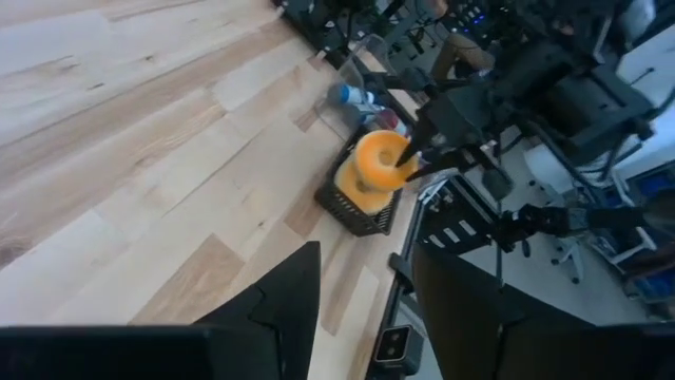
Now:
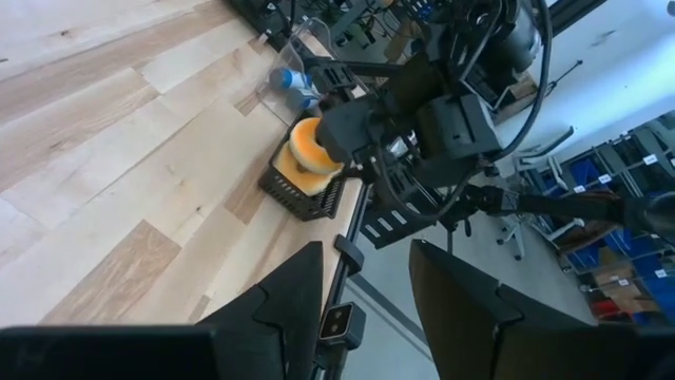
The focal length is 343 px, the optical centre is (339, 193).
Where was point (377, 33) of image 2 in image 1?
[425, 44]
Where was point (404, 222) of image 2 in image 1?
[457, 240]
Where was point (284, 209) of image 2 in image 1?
[340, 225]
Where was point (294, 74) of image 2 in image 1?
[351, 89]
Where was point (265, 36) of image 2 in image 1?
[323, 53]
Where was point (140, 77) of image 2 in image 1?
[211, 96]
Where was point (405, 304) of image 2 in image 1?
hidden
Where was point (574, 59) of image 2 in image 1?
[645, 67]
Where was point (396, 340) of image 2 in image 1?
hidden
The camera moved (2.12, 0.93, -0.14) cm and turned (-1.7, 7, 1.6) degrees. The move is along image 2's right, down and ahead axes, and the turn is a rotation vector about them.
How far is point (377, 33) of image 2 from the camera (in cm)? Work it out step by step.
Match in image 1: (425, 44)
Lens distortion: small
Without the rotation = (425, 44) rotated by (1.7, -7, -1.6) degrees = (378, 33)
Shift in x = 378 - 377 = 1 px, too small to triangulate
Estimated depth ~ 332.3 cm
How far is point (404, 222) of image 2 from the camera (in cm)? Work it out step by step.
Match in image 1: (457, 240)
Lens distortion: small
Without the rotation = (457, 240) rotated by (1.7, -7, -1.6) degrees = (413, 226)
Shift in x = 413 - 404 = 9 px, too small to triangulate
Estimated depth ~ 81.7 cm
